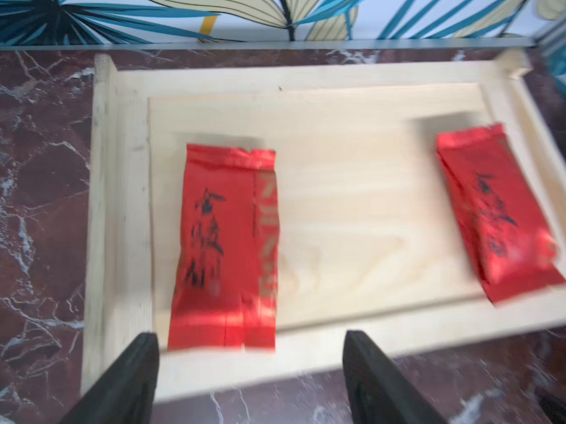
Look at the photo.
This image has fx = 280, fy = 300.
The gripper's remaining advance to be level with the red tea bag near (x=223, y=300) is 4.2 cm.
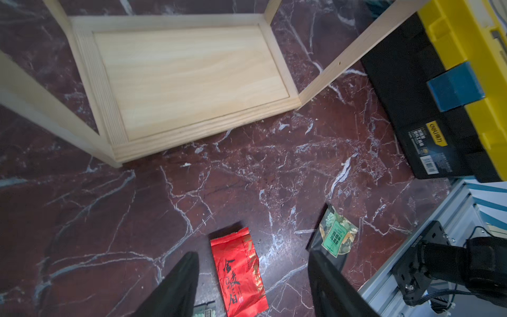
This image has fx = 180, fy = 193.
The gripper's remaining advance to be level with the red tea bag near (x=235, y=255) is 9.4 cm.
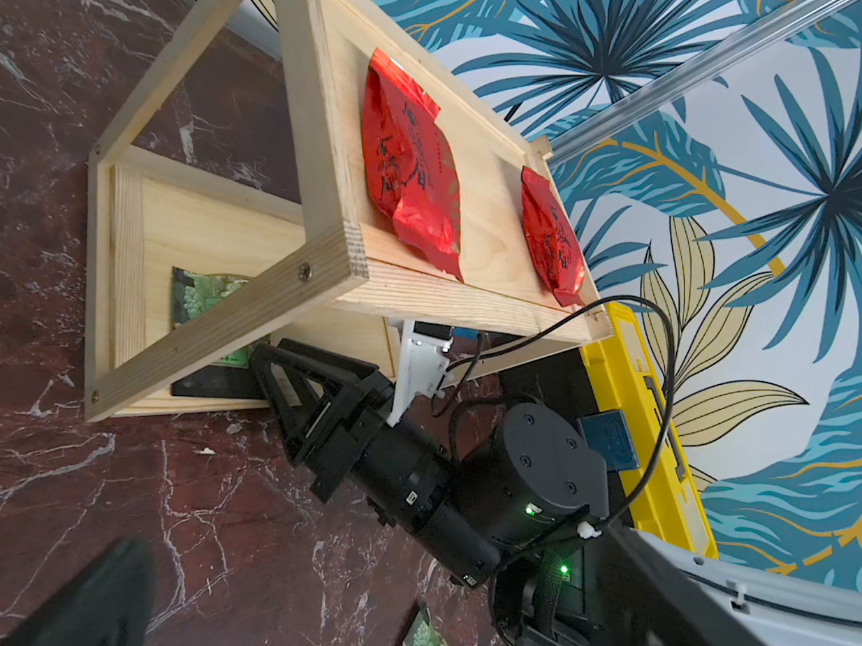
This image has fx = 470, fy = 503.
The gripper's remaining advance to be level with the red tea bag near (x=406, y=153) is 14.6 cm.
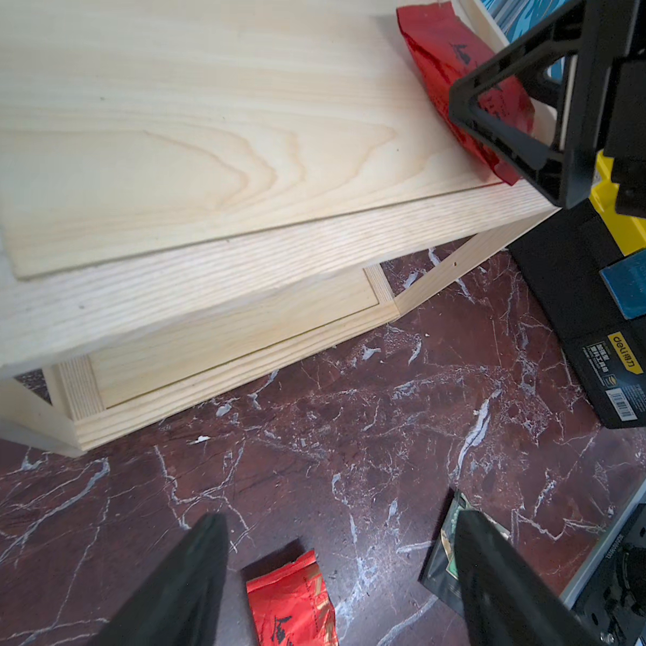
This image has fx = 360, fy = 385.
The gripper's remaining advance to be level with the red tea bag near (x=293, y=609) is 8.5 cm.
